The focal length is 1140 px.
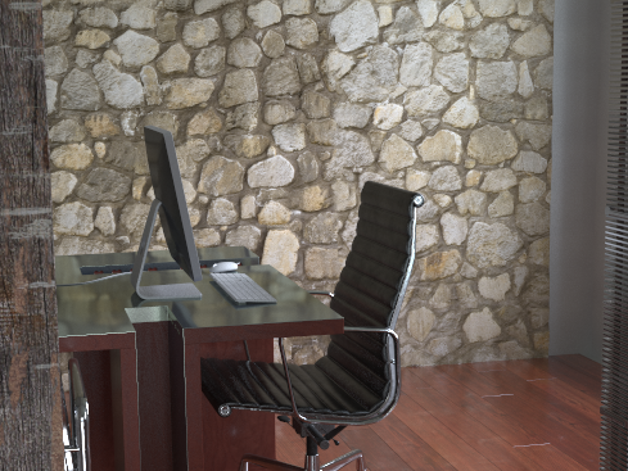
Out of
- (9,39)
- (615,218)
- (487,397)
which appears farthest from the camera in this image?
(487,397)

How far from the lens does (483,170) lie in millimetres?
5277

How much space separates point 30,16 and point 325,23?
3173 mm

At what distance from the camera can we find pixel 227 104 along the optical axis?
16.2 ft

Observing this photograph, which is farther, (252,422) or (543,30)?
(543,30)

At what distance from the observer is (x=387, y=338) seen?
320cm

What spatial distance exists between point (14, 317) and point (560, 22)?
12.7ft

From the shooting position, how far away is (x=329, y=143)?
16.6 ft

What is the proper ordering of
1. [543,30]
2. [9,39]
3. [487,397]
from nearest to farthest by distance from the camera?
[9,39]
[487,397]
[543,30]

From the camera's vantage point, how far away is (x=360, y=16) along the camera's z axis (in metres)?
5.03

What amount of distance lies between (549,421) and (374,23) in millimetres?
1856

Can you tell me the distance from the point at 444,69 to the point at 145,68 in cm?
134

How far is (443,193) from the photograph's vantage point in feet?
17.2

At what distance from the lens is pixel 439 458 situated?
4.07m

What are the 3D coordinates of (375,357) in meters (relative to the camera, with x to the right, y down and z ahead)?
(0.17, 0.35, 3.27)

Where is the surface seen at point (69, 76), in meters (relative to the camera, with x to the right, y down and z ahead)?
(-1.03, -0.67, 4.74)

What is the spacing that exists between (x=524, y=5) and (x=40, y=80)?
3650 mm

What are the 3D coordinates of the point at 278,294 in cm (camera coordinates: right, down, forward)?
(-10, 17, 328)

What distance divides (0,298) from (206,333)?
3.14ft

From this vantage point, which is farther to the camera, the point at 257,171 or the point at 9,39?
the point at 257,171

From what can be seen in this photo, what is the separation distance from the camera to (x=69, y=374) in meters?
2.65

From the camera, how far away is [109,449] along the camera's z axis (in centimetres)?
370

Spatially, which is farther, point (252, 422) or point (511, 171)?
point (511, 171)
